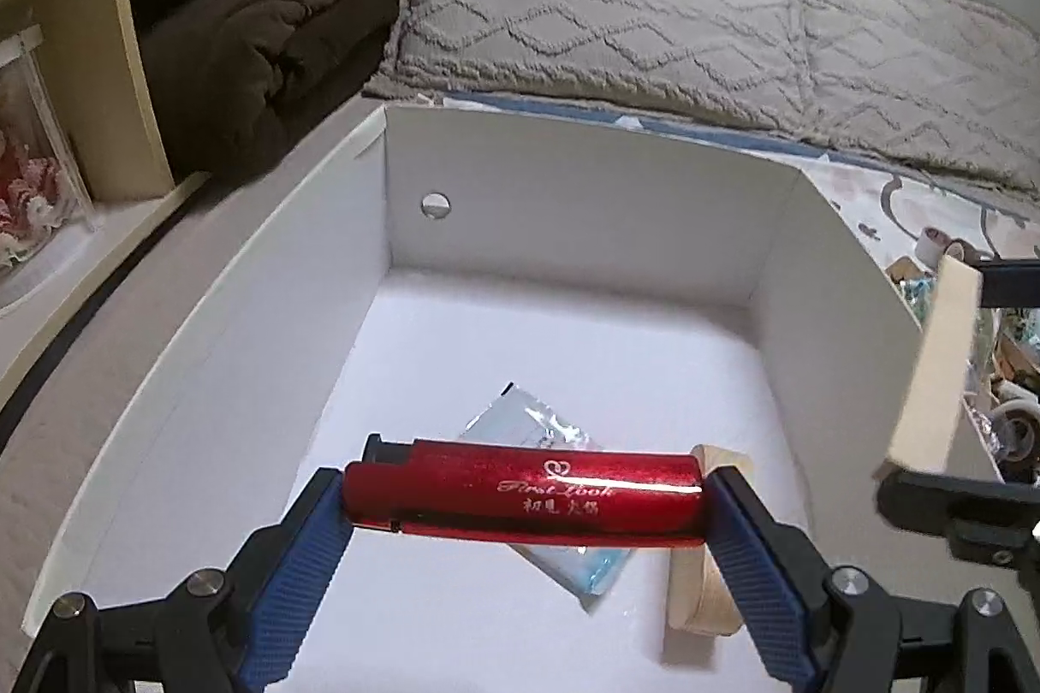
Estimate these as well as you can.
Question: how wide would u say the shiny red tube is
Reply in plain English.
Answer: A grasp on the shiny red tube requires a jaw opening of about 2.0 centimetres.

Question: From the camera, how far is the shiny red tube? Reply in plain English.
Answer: Looking through the camera, the shiny red tube is about 10.6 centimetres away.

